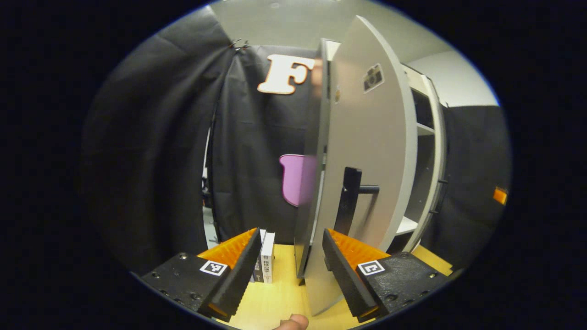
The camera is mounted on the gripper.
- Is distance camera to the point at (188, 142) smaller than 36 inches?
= Yes.
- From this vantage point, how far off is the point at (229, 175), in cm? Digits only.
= 62.9
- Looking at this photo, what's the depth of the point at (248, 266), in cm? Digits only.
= 8.6
